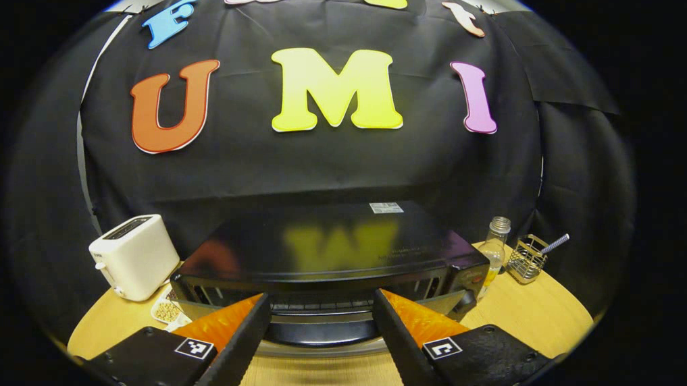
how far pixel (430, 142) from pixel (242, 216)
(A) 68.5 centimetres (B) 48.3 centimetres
(B)
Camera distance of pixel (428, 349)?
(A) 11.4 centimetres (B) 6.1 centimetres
(B)
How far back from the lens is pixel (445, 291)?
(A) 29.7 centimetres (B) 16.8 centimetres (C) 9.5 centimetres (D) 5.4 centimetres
(B)
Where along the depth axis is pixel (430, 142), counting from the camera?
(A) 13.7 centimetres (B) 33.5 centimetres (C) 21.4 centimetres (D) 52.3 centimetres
(D)
